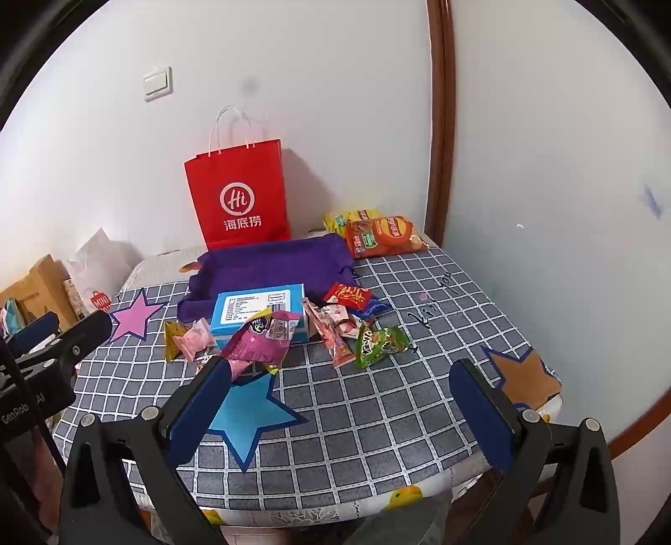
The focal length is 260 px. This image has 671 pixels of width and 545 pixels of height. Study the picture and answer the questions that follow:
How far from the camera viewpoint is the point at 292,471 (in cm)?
24.5

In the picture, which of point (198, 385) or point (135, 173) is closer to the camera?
point (198, 385)

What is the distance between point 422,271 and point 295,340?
0.327 m

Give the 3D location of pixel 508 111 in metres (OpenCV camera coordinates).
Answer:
(0.386, -0.400, 0.397)

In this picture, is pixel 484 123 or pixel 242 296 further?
pixel 484 123

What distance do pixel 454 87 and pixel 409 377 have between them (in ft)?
2.504

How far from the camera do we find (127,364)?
346 millimetres

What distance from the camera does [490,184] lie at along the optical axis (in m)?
0.544

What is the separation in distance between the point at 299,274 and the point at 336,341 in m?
0.222

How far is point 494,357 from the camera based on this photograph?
35.9 cm

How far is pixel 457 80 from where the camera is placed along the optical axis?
50.6cm

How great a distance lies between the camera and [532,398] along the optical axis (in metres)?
0.284

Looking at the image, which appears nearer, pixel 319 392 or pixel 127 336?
pixel 319 392

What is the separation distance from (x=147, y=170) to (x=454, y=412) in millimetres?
889

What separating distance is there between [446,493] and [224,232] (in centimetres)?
68.1

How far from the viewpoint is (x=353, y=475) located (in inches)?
9.51

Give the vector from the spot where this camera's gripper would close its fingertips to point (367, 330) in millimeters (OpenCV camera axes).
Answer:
(41, 34, 269)

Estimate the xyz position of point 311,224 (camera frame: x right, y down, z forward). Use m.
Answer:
(-0.086, -0.185, 0.761)

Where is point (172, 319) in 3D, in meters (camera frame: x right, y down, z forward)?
(-0.345, 0.071, 0.450)

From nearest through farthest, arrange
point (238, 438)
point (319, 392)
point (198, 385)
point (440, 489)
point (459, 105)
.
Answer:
point (198, 385)
point (440, 489)
point (238, 438)
point (319, 392)
point (459, 105)

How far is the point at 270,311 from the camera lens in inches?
12.84

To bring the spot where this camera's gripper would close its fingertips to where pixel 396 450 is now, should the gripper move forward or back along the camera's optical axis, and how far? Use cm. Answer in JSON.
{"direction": "forward", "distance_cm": 13.6}

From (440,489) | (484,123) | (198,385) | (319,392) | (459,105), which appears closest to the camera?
(198,385)

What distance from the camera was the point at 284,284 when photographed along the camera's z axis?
53.3 cm

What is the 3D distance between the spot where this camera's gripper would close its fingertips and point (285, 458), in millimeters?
226

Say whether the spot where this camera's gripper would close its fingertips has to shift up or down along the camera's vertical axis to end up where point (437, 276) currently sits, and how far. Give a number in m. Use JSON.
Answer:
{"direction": "up", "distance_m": 0.057}

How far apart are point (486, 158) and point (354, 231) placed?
40.4 cm
